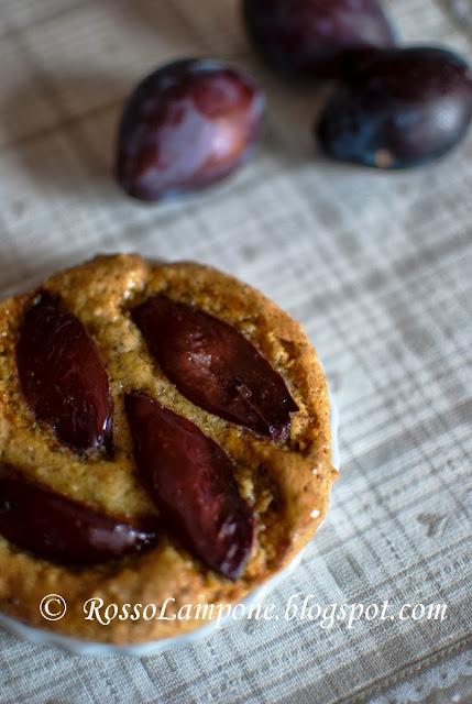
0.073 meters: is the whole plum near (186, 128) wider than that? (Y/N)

N

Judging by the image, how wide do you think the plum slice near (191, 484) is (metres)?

0.019

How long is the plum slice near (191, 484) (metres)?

0.048

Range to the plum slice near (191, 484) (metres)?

0.278

